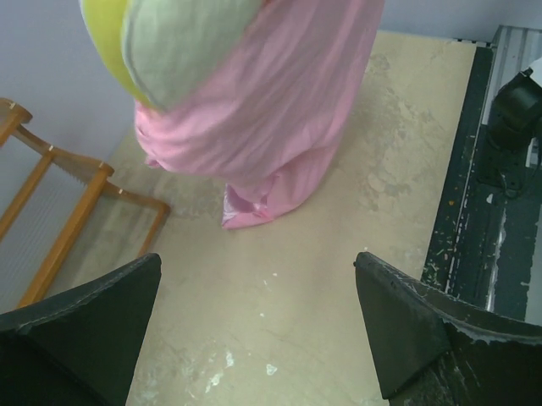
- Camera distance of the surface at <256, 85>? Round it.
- Maybe 28 cm.
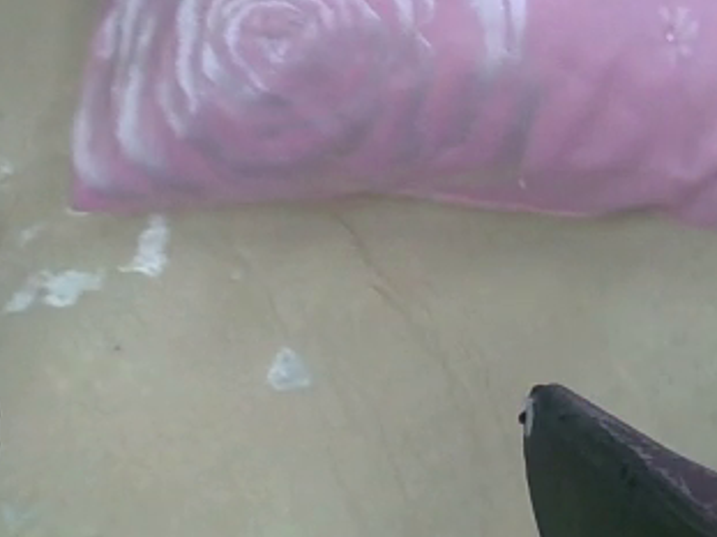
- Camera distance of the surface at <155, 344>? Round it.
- Maybe 34 cm.
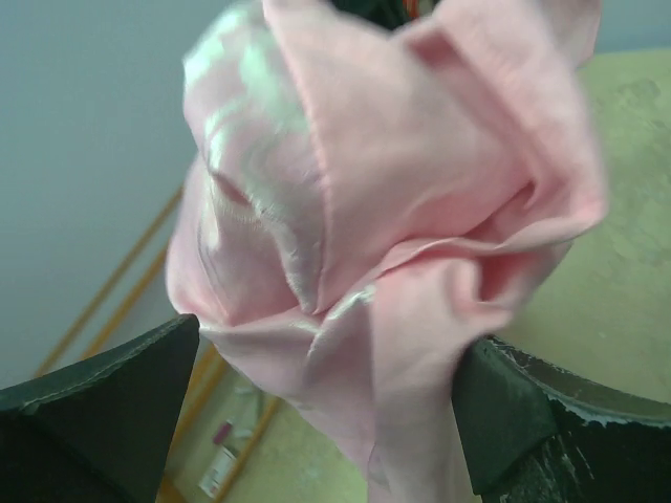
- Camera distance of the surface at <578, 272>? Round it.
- Maybe 56 cm.
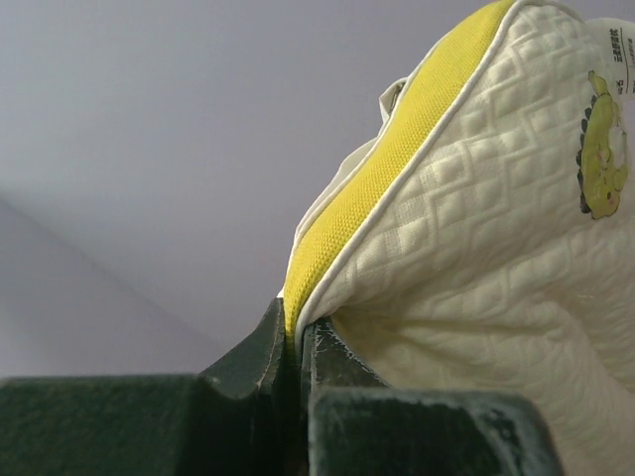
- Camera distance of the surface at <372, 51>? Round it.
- Maybe 56 cm.
